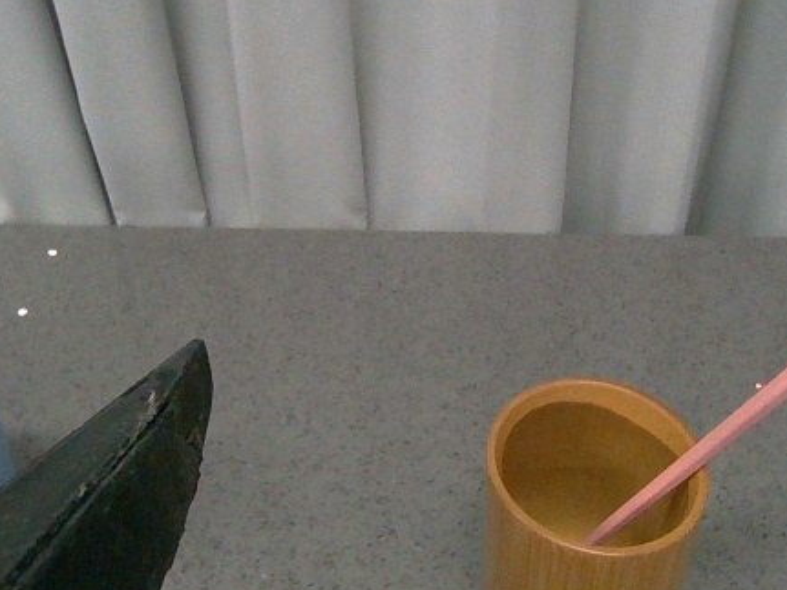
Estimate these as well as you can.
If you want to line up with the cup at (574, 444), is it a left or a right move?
right
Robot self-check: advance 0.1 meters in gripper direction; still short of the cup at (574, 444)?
yes
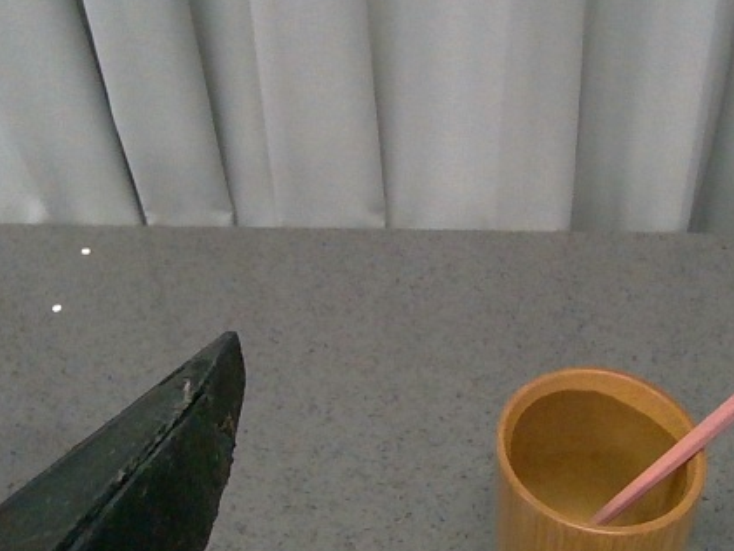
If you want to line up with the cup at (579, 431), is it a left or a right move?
right
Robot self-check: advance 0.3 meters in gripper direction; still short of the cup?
no
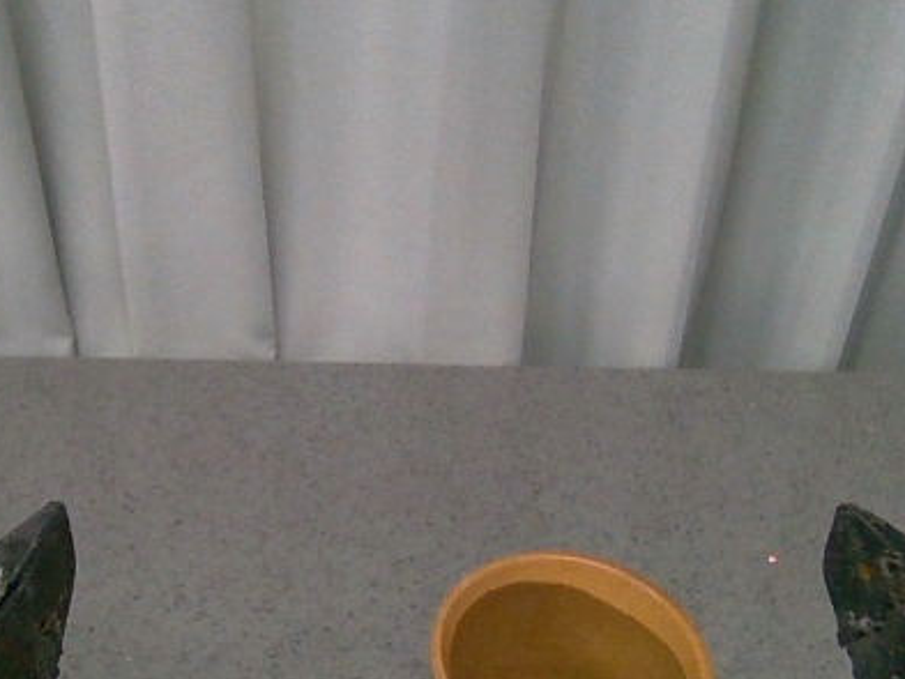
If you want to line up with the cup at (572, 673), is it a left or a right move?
right
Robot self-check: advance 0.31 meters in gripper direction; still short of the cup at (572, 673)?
no
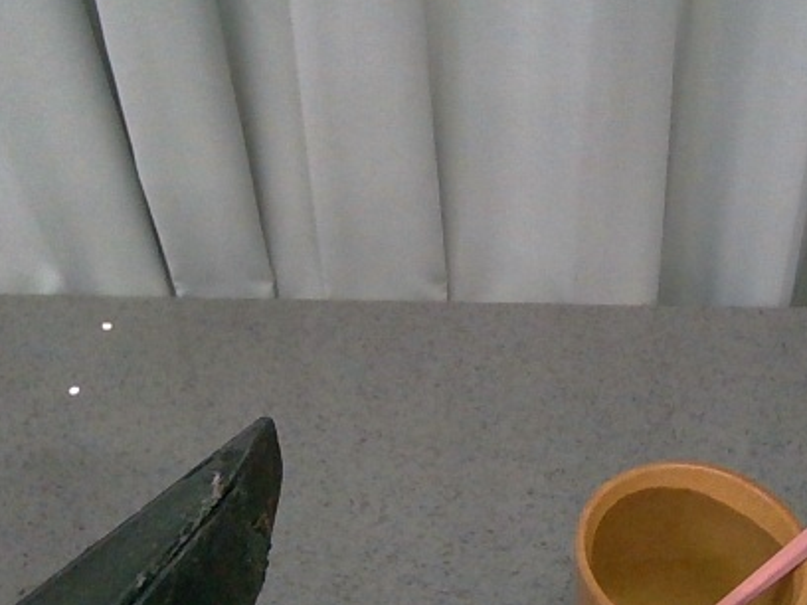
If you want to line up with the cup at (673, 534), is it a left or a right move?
right
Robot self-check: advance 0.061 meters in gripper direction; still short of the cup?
yes
